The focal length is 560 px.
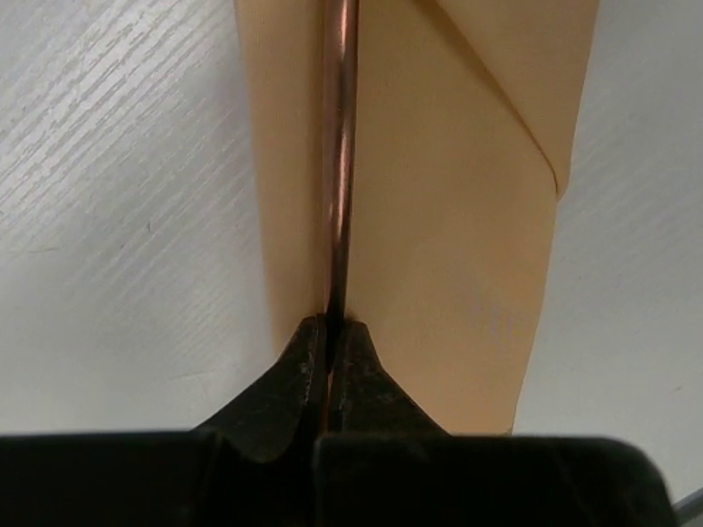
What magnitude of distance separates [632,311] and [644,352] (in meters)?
0.023

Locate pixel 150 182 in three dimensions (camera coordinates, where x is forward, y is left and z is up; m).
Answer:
(0.155, 0.056, 0.023)

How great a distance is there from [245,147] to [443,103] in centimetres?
5.6

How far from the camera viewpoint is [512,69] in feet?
0.488

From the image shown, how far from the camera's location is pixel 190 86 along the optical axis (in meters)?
0.144

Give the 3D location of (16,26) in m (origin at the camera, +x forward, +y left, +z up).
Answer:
(0.132, 0.080, 0.057)

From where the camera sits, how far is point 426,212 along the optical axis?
0.163 m

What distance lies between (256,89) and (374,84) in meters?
0.030

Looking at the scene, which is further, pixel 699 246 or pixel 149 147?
pixel 699 246

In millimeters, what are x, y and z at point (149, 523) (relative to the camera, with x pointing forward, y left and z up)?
(31, 11, -15)

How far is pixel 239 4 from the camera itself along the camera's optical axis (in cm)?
13.4

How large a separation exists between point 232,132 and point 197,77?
1.7 centimetres

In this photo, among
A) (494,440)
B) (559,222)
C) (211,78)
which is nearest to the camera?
(494,440)

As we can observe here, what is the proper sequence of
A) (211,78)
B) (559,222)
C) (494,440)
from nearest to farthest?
(494,440) < (211,78) < (559,222)

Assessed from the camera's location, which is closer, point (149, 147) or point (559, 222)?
point (149, 147)

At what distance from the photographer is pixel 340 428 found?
78 millimetres

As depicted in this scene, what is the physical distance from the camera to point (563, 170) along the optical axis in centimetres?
16.7

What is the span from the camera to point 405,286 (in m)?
0.173

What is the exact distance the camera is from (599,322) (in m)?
0.204

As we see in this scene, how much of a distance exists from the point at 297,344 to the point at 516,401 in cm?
12.9

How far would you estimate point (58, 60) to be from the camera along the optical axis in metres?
0.137

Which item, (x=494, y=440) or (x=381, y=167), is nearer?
(x=494, y=440)
